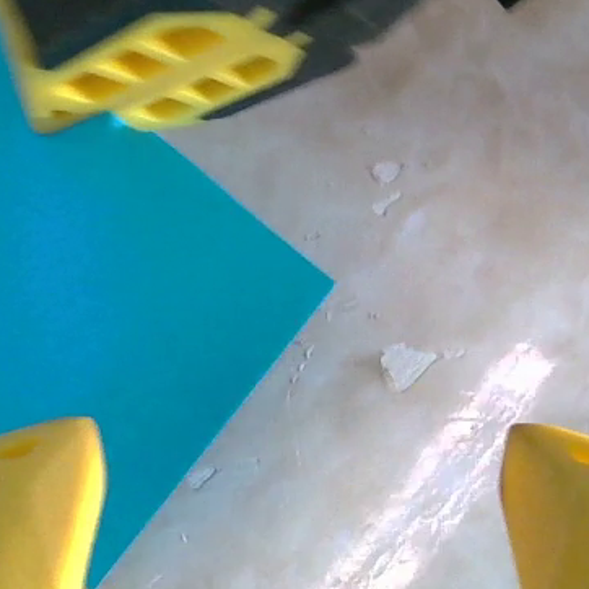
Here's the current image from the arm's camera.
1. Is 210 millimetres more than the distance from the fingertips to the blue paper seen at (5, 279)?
Yes
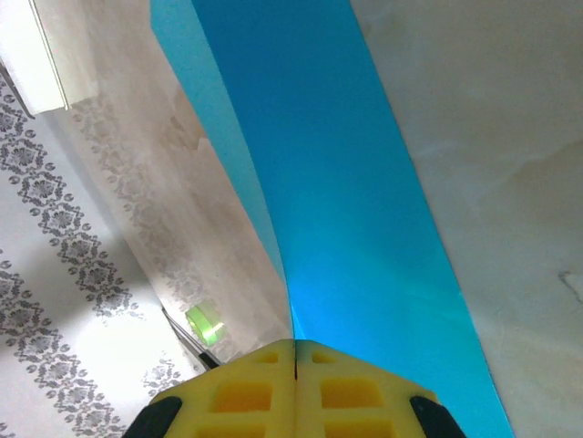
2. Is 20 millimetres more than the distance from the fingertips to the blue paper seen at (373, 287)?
No
